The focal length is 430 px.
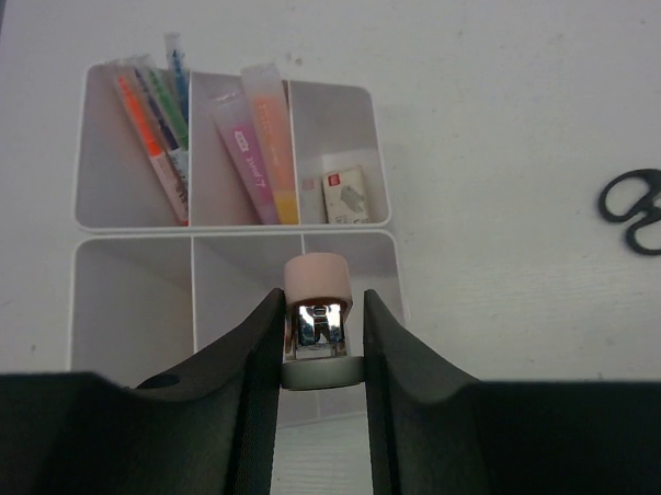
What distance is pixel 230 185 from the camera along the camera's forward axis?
0.260m

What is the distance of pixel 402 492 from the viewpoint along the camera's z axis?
3.02 inches

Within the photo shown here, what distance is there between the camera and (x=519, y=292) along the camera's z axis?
11.09 inches

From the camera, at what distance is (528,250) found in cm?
28.7

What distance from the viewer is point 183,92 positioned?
237 mm

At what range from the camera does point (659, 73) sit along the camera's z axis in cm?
30.0

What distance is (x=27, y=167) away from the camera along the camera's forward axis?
15.34 inches

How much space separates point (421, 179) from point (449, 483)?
279 mm

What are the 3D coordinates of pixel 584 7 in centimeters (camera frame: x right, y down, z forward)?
(19.8, -18.8, 32.5)

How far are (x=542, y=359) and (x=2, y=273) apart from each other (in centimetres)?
42.7

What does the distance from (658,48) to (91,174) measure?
0.387 metres

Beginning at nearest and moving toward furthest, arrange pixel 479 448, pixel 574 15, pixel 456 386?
pixel 479 448, pixel 456 386, pixel 574 15

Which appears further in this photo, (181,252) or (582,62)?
(582,62)

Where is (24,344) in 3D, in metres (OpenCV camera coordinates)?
(-0.243, 0.077, 0.344)

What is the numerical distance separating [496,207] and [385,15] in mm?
191

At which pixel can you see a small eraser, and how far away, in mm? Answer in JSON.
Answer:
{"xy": [344, 195], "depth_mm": 300}

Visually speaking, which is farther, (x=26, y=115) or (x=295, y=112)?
(x=26, y=115)

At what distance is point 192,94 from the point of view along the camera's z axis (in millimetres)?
233

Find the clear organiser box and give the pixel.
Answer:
(132,303)
